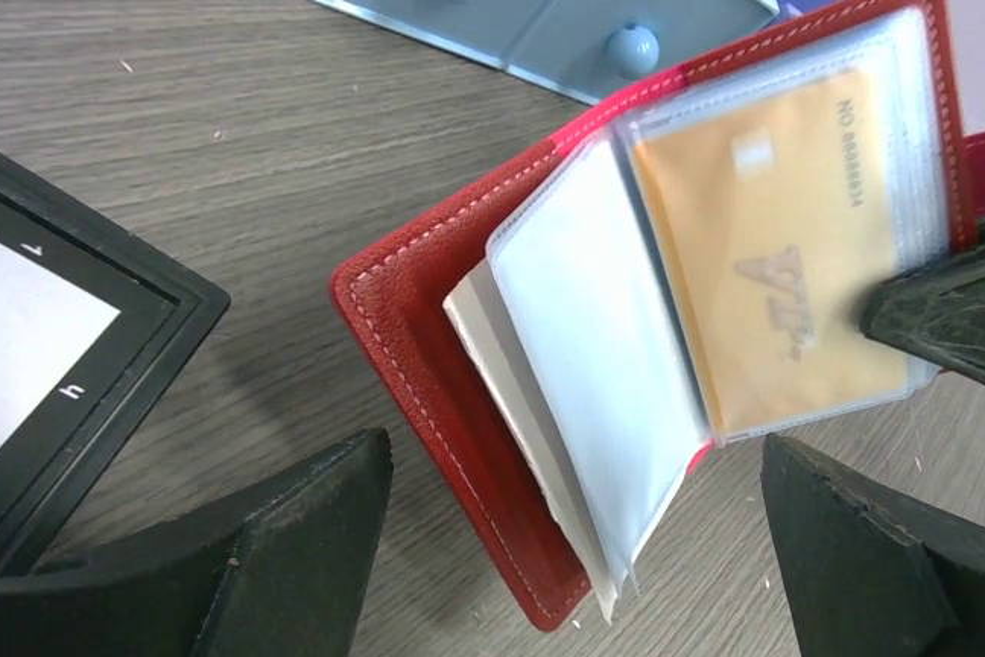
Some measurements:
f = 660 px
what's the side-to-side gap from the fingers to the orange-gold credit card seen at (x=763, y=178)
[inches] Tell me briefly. Looks like 1.7in to the right.
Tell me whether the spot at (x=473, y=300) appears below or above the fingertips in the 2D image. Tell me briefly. The spot at (x=473, y=300) appears above the fingertips in the 2D image.
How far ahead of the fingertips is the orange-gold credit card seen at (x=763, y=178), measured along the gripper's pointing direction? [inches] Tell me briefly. 1.8in.
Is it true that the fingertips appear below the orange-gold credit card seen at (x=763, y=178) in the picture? Yes.
